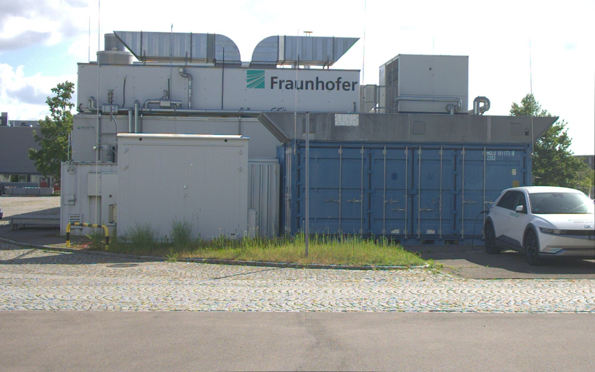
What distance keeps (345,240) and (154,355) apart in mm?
17053

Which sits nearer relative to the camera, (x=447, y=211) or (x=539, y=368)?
(x=539, y=368)

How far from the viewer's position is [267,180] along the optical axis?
28.4 metres

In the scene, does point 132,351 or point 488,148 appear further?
point 488,148

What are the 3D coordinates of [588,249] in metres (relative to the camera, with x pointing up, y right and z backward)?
(-1.31, 5.75, -20.85)

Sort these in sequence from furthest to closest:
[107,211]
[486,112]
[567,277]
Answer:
[486,112] > [107,211] > [567,277]

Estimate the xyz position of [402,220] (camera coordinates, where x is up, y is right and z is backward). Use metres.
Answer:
(-0.95, 2.65, -26.34)

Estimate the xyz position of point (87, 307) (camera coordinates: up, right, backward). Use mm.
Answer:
(-1548, -2585, -13223)

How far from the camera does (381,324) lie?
39.9 ft

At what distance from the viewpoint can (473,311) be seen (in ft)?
44.1

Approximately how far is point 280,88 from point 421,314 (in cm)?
1984

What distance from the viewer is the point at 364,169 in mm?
26230

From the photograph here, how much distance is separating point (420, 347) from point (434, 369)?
3.92ft

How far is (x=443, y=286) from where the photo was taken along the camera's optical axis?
17795 millimetres

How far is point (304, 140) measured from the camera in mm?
26053

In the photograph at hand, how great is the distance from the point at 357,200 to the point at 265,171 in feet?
10.7

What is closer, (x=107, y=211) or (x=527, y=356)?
(x=527, y=356)

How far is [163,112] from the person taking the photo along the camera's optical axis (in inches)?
1256

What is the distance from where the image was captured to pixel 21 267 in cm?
2113

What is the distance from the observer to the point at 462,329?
1181 centimetres

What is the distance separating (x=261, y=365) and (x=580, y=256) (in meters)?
13.5

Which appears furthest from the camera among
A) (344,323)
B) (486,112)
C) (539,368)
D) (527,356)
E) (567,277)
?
(486,112)

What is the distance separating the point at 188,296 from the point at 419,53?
18.9m
